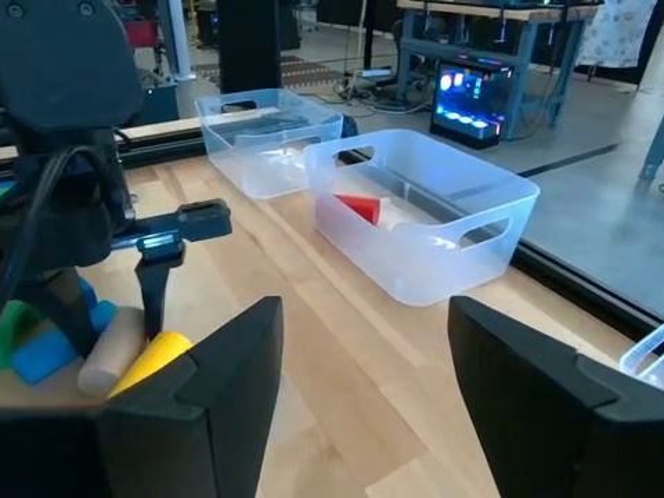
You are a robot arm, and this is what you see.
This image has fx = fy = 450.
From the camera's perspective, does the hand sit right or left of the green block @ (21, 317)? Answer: Right
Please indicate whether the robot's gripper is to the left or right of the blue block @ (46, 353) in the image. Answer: Right
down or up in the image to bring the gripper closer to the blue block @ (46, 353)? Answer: Down
